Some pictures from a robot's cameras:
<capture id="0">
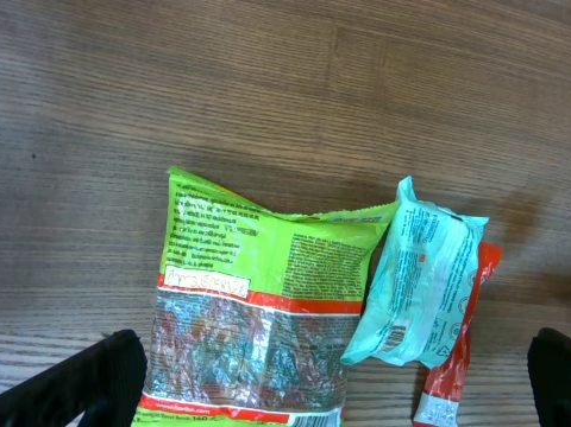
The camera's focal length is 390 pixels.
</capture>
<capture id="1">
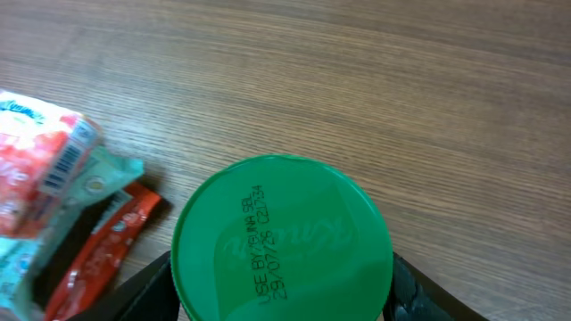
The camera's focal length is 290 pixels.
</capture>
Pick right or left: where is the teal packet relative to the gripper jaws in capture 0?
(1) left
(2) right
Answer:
(2)
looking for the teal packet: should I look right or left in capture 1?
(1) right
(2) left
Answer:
(2)
